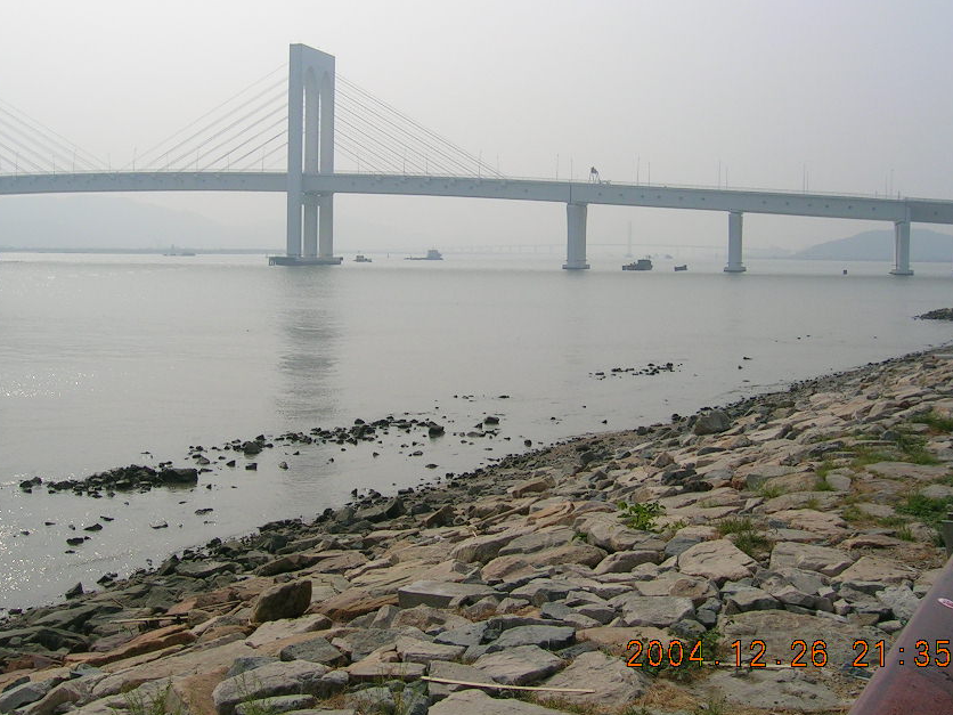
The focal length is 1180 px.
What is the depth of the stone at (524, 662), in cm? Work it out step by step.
Edge pixels: (472, 665), (563, 665)
Real size ≈ 49.3 cm
Size in pixels = 563 − 472 = 91 px
Depth = focal length × real size ÷ size in pixels = 1180 × 49.3 ÷ 91 = 639.3 cm
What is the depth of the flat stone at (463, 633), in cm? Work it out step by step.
Edge pixels: (435, 637), (484, 635)
Real size ≈ 32.3 cm
Size in pixels = √((484 − 435)² + (637 − 635)²) = 49 px
Depth = focal length × real size ÷ size in pixels = 1180 × 32.3 ÷ 49 = 777.8 cm
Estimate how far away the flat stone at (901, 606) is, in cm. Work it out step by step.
Edge pixels: (877, 592), (910, 619)
Real size ≈ 26.3 cm
Size in pixels = √((910 − 877)² + (619 − 592)²) = 43 px
Depth = focal length × real size ÷ size in pixels = 1180 × 26.3 ÷ 43 = 721.7 cm
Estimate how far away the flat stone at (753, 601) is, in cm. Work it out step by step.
Edge pixels: (727, 604), (777, 599)
Real size ≈ 30.8 cm
Size in pixels = √((777 − 727)² + (604 − 599)²) = 50 px
Depth = focal length × real size ÷ size in pixels = 1180 × 30.8 ÷ 50 = 726.9 cm
